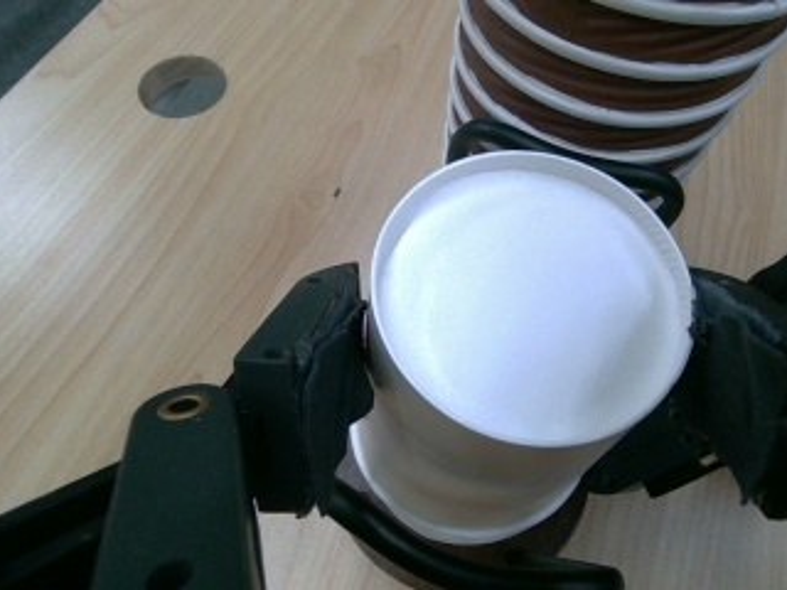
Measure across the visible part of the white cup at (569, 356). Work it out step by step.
Actual span: about 5.1 cm
Opposite edges: (369, 333), (679, 369)
Span in pixels = sqrt((679 - 369)^2 + (369 - 333)^2) = 312 px
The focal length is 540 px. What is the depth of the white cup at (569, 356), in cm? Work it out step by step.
Distance = focal length * actual span / span in pixels = 540 * 5.1 / 312 = 8.8 cm
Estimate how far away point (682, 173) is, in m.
0.163
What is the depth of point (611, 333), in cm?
9.1
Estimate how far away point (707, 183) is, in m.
0.305
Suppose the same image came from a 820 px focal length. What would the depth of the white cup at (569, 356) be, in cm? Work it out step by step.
Distance = focal length * actual span / span in pixels = 820 * 5.1 / 312 = 13.4 cm
